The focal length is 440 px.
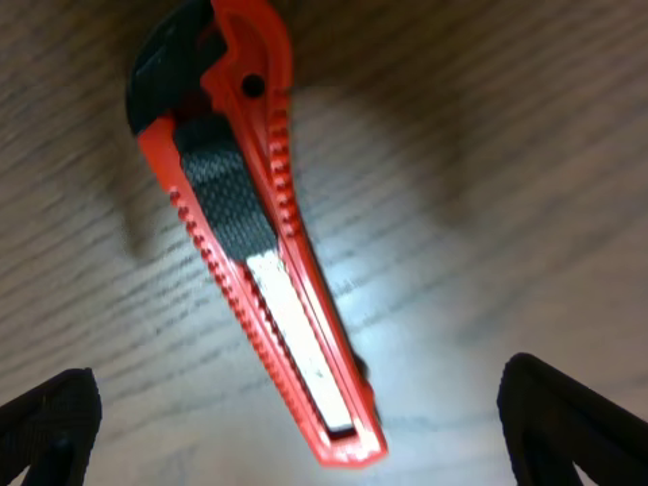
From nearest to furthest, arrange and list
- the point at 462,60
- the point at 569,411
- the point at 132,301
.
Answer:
the point at 569,411, the point at 462,60, the point at 132,301

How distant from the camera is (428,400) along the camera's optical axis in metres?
0.153

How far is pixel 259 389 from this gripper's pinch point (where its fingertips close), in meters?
0.052

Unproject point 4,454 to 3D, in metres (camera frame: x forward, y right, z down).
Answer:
(0.062, -0.049, 0.032)

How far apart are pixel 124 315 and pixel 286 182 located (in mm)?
65

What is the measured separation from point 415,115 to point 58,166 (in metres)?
0.087

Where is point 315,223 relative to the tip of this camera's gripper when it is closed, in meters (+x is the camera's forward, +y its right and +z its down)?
(0.022, 0.007, -0.040)

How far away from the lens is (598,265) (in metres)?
0.132

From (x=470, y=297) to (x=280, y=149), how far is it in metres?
0.074

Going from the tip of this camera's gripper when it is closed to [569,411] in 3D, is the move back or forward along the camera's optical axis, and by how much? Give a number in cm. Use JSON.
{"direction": "back", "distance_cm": 1.9}

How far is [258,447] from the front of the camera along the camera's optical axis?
15.7cm

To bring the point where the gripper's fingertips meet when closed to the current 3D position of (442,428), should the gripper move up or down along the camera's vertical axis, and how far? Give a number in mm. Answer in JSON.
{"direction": "down", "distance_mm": 32}

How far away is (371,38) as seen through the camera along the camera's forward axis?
0.317ft

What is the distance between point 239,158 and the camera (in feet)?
0.303

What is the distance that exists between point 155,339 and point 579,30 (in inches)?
5.30

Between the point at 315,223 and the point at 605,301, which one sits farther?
the point at 605,301

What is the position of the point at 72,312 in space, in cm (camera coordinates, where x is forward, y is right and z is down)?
(12.2, -7.4, 2.0)

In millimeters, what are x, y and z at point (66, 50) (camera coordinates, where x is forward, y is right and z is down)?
(90, -56, -42)

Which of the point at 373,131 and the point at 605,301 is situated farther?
the point at 605,301

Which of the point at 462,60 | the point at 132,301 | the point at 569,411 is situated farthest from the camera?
the point at 132,301

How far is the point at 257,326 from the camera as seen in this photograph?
0.120 metres

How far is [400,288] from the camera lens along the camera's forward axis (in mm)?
129

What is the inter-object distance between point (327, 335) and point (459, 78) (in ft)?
0.244

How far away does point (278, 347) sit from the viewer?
12.5cm

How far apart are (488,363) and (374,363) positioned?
3.7cm

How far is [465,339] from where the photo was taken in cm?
14.1

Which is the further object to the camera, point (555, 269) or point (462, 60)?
point (555, 269)
